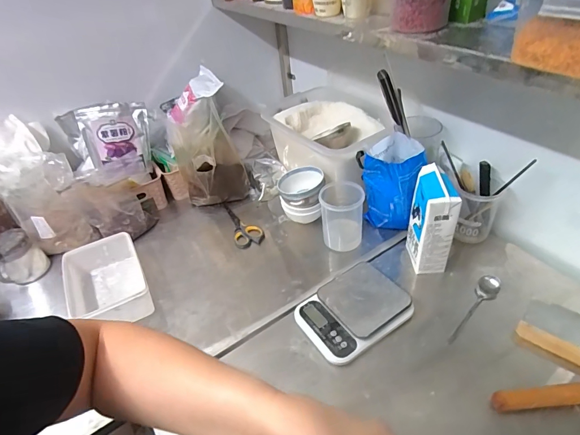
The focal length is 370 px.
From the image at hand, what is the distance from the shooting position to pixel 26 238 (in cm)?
84.6

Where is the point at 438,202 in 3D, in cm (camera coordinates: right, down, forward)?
(26.5, -2.7, 65.3)

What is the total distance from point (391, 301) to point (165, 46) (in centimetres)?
103.5

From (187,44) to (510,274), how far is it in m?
1.117

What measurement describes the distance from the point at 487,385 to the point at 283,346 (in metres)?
0.343

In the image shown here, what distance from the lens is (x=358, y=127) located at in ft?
3.173

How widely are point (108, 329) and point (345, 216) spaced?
589 millimetres

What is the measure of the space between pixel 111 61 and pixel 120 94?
13.8 cm

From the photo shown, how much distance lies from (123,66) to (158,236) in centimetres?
64.7

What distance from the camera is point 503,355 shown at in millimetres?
627

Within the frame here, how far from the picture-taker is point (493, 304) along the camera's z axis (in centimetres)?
70.8

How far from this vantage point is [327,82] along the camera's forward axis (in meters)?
1.110

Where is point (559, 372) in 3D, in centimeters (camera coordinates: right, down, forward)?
(43.8, 25.2, 59.6)

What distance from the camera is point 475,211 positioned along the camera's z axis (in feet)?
2.559

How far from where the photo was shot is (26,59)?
111.7cm

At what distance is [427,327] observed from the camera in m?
0.690

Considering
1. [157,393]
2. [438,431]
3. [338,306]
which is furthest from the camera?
[338,306]

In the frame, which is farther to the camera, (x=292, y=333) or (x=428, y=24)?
(x=292, y=333)

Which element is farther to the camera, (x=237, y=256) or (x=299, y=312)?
(x=237, y=256)

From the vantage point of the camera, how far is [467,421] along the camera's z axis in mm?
560

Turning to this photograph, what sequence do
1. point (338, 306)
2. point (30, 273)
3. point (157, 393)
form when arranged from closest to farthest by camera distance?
point (157, 393) < point (338, 306) < point (30, 273)

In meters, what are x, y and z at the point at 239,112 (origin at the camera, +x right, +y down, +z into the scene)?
(-0.151, -0.319, 1.111)

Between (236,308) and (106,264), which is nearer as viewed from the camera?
(236,308)
